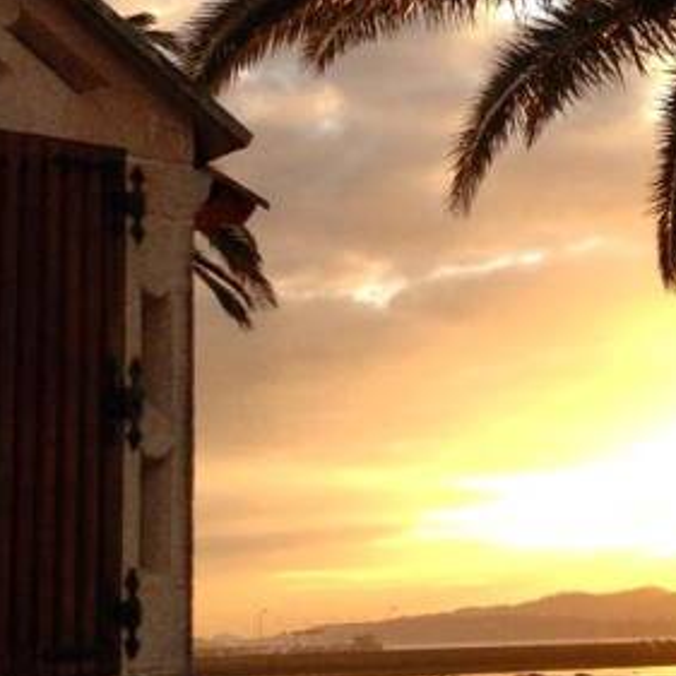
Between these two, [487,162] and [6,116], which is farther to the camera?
[487,162]

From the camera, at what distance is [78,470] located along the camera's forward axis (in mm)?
6580

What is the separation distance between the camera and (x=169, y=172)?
7.06 m

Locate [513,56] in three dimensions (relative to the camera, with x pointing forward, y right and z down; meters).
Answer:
(14.49, 1.48, -2.38)

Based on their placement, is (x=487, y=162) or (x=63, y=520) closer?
(x=63, y=520)

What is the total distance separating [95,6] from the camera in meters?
6.81

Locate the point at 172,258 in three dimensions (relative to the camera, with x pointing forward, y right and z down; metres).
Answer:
(6.97, -0.66, -0.32)

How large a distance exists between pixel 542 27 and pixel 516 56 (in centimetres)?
60

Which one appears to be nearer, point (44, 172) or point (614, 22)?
point (44, 172)

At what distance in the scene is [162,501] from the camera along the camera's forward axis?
6823mm

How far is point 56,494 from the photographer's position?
21.4 feet

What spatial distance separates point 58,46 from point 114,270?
0.92m

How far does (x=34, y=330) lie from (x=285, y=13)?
7204mm

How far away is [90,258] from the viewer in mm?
6709

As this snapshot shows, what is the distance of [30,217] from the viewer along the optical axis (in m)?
6.61

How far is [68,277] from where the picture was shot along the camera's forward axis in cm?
665

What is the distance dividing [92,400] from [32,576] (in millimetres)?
686

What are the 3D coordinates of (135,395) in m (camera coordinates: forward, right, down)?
(6.74, -0.77, 0.22)

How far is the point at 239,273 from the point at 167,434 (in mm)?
16949

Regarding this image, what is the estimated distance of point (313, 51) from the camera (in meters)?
14.2

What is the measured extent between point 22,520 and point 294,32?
311 inches
